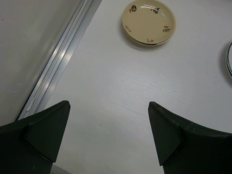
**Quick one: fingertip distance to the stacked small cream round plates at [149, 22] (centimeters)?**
Looks like 37.0 centimeters.

